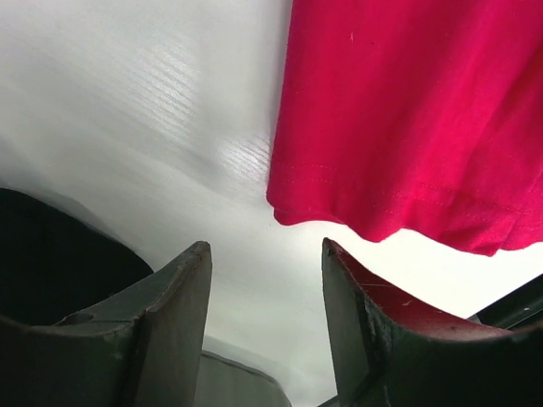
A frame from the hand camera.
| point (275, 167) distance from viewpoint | 15.8 centimetres |
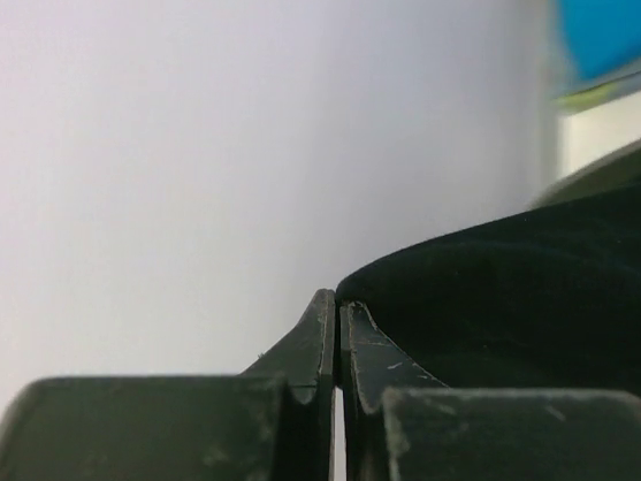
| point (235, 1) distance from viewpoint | 39.7 centimetres |
